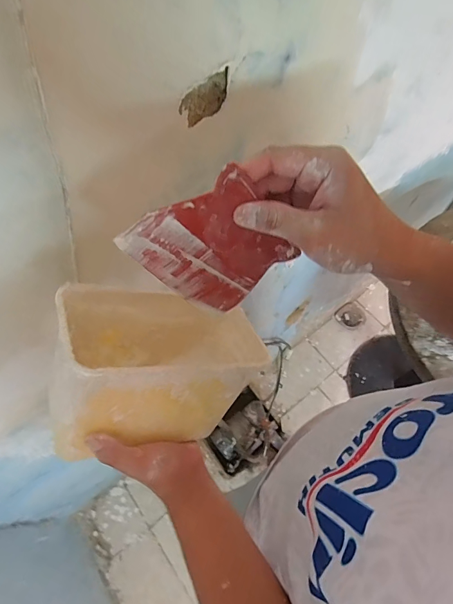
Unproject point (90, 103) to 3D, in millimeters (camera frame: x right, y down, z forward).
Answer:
(-117, -169, 318)

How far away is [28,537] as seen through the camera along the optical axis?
0.982 m

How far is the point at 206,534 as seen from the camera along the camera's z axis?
35.9 centimetres

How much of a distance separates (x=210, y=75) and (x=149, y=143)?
9.0 cm

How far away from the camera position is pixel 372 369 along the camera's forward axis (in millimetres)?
1533

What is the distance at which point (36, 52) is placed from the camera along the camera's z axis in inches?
10.39

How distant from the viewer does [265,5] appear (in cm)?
34.6

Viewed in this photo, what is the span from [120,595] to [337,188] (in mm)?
1466

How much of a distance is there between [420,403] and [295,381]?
123.0 cm

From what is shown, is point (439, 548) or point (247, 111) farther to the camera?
point (247, 111)

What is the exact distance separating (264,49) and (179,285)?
0.268 m

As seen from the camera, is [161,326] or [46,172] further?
[161,326]

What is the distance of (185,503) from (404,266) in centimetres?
29.9

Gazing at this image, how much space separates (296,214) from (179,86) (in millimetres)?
198

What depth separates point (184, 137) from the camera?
412mm

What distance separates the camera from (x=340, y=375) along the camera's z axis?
155.1cm

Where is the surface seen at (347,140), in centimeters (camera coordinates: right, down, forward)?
(20.4, -27.1, 62.4)

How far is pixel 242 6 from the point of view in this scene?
13.09 inches

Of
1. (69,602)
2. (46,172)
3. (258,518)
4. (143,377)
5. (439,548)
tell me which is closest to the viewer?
(439,548)

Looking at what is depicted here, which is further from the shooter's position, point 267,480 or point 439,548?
point 267,480

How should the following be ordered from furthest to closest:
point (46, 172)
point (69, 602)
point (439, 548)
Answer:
point (69, 602), point (46, 172), point (439, 548)

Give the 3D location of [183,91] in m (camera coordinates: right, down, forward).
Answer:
(-0.042, -0.205, 0.363)

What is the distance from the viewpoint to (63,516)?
120.3cm
